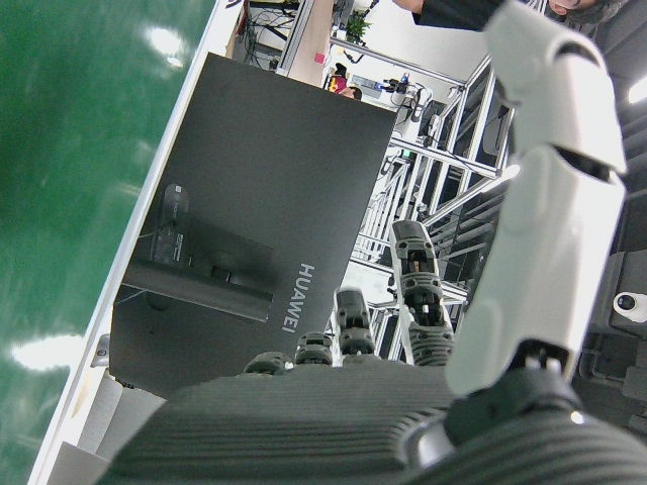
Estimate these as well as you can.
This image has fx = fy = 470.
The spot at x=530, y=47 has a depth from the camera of 3 inches.
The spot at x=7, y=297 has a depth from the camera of 5 inches.
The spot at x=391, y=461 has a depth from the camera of 3 inches.
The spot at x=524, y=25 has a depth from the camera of 4 inches.
